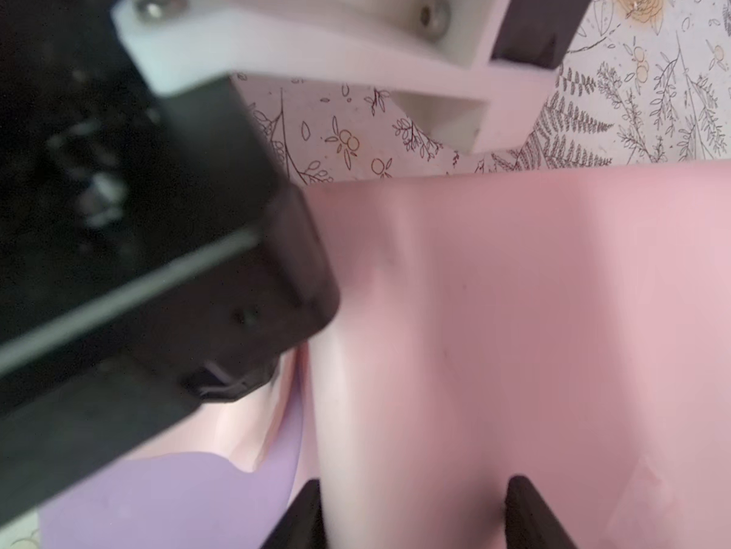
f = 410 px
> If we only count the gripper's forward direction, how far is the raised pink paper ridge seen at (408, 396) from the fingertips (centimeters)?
0.9 centimeters.
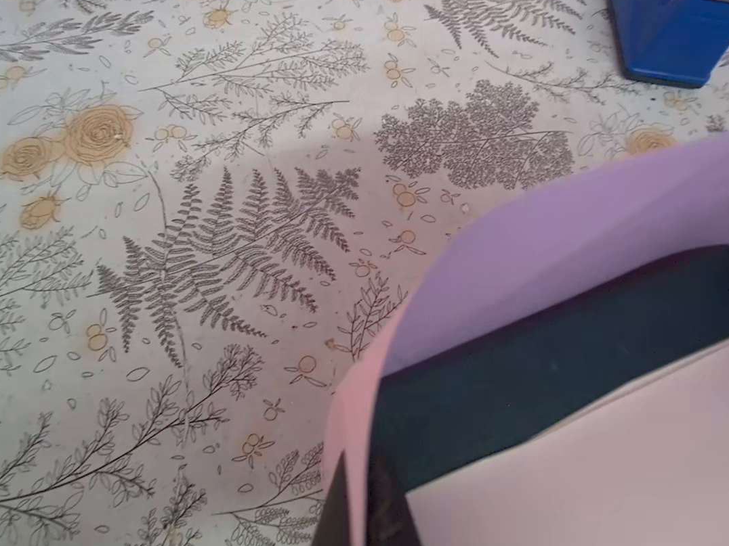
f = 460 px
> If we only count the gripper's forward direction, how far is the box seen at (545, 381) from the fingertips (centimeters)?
2.3 centimeters.
